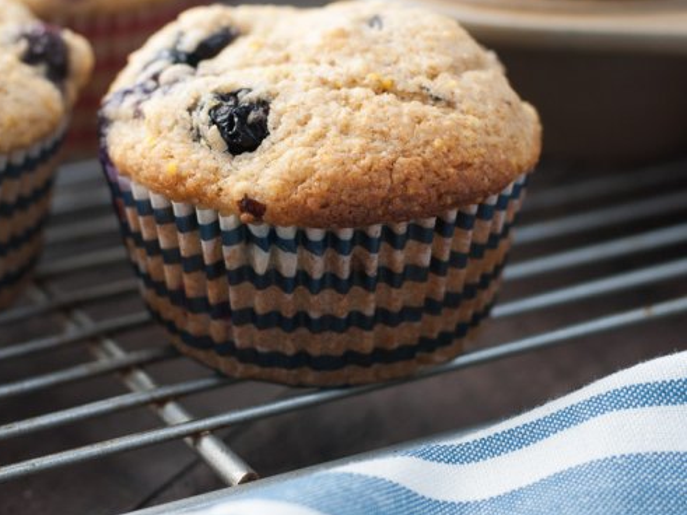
Measured from the camera, the blueberry muffin at pixel (315, 188) is 276 mm away.
Measured from the camera, the striped paper cupcake liner at pixel (315, 286) is 289 mm away.
Measured from the camera, the surface at (563, 414) is 272 mm away.
Measured from the camera, the surface at (3, 254) is 322 mm away.
Measured from the camera, the surface at (202, 301) is 298 mm away.
Measured from the camera, the surface at (130, 171) is 290 mm away.
The blueberry muffin at pixel (315, 188) lies at a distance from the striped paper cupcake liner at pixel (315, 286) of about 21 mm.
